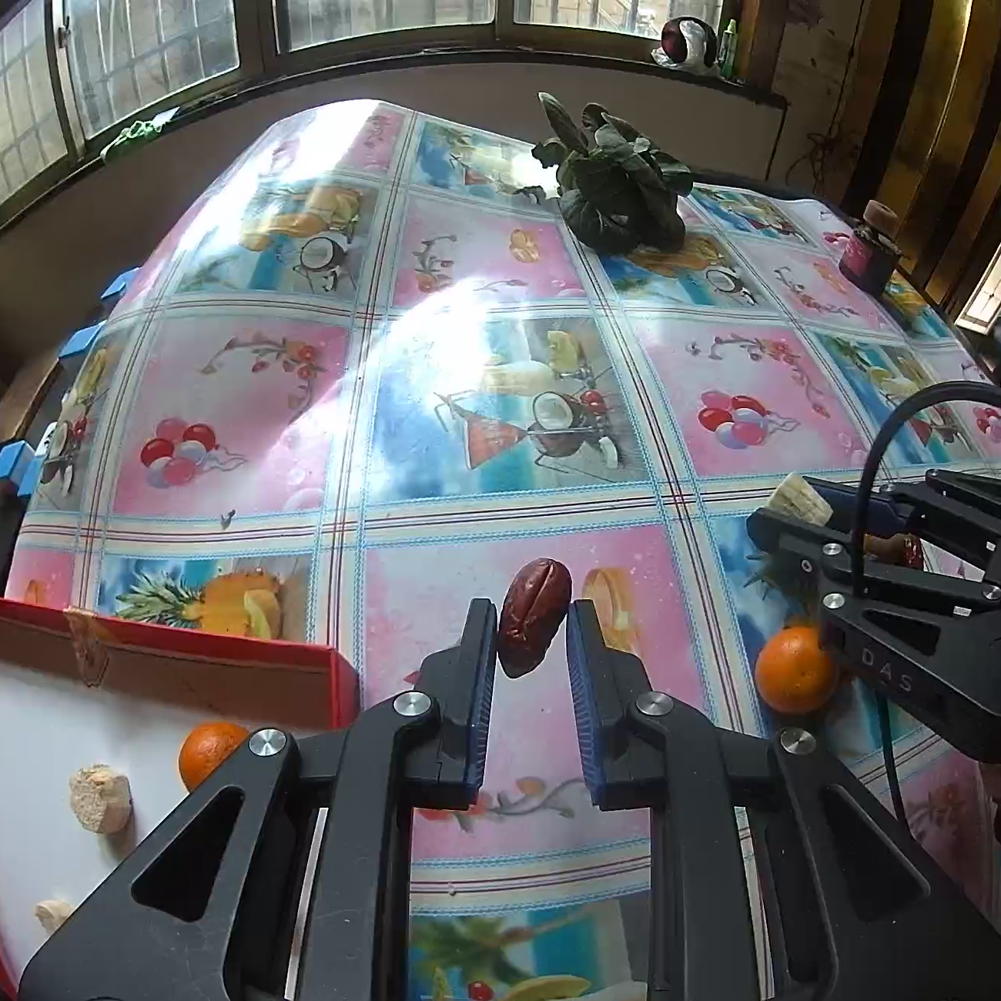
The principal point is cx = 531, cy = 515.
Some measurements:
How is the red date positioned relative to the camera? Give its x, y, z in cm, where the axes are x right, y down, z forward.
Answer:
[0.1, 2.8, 11.7]
